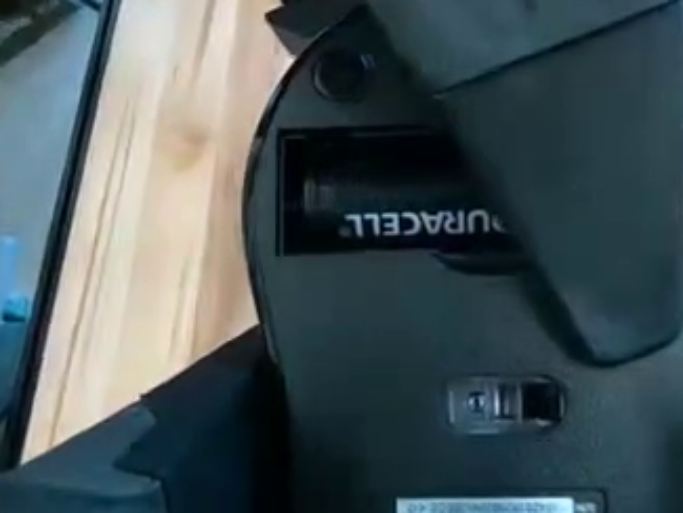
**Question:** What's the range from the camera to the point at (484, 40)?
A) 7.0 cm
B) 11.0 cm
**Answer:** A) 7.0 cm

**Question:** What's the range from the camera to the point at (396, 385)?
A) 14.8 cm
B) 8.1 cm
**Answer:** B) 8.1 cm

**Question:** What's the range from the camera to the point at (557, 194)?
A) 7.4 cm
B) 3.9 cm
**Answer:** A) 7.4 cm

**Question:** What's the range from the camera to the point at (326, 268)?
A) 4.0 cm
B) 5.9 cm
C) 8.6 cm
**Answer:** C) 8.6 cm

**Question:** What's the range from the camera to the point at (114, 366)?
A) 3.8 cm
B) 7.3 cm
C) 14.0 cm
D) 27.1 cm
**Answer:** D) 27.1 cm

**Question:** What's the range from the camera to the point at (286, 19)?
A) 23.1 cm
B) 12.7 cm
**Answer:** B) 12.7 cm

